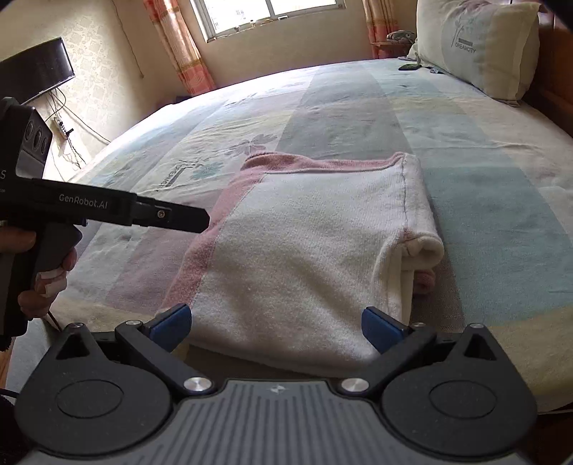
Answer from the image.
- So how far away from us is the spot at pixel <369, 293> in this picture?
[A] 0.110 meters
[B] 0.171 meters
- [B]
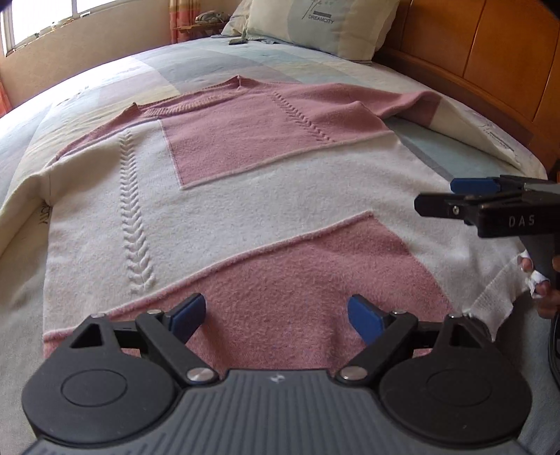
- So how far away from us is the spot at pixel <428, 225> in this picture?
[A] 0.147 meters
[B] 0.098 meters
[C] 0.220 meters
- [C]
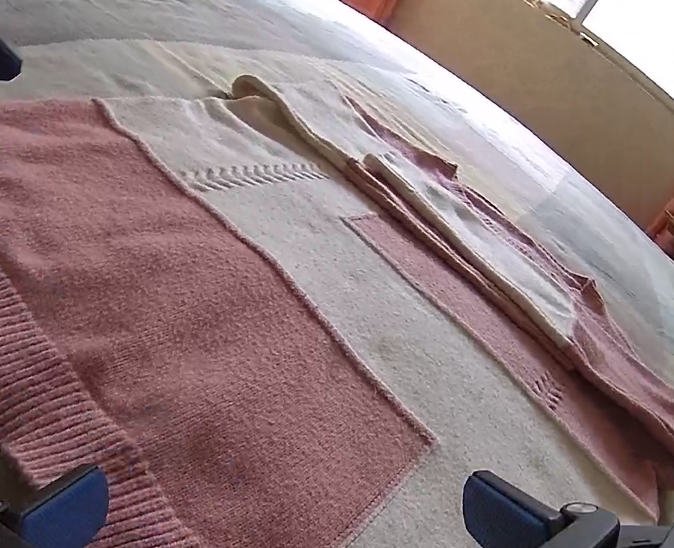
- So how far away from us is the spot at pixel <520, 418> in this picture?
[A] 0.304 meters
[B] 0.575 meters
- [A]
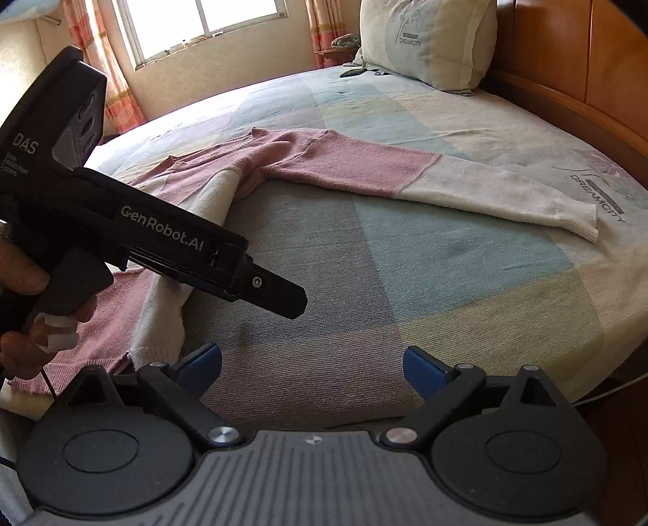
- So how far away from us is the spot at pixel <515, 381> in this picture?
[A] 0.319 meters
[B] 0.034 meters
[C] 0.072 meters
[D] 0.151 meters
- [C]
